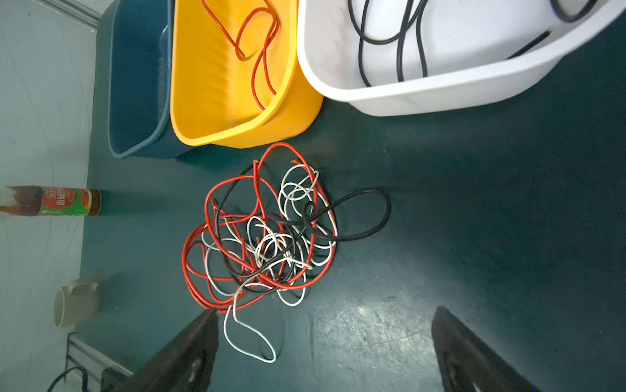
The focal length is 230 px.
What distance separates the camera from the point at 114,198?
1.524ft

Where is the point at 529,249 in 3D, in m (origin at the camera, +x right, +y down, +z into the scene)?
(0.133, 0.030, 0.135)

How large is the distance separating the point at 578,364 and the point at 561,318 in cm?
2.2

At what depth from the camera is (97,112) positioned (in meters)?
0.564

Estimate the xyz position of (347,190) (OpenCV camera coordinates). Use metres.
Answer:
(0.032, -0.005, 0.203)

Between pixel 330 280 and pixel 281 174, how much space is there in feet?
0.365

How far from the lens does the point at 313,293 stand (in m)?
0.212

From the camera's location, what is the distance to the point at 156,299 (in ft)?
1.151

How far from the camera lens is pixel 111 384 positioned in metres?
0.387

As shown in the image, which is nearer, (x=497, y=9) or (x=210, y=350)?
(x=210, y=350)

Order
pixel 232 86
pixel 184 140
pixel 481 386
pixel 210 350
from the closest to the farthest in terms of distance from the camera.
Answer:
1. pixel 481 386
2. pixel 210 350
3. pixel 184 140
4. pixel 232 86

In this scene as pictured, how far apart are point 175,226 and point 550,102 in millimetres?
417

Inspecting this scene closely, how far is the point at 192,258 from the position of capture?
12.33 inches

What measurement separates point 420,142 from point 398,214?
0.181 feet

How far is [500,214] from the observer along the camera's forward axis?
0.144 meters

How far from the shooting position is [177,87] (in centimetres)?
24.8

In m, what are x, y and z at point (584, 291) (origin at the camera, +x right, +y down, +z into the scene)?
(0.152, 0.050, 0.122)

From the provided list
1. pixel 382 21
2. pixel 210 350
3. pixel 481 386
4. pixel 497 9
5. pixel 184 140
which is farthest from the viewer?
pixel 184 140

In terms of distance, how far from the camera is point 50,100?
21.06 inches

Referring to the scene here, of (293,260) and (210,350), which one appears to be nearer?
(210,350)

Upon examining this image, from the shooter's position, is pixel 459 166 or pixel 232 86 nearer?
pixel 459 166

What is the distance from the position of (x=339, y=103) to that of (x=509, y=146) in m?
0.136

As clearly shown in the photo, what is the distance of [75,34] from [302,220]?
0.787 metres
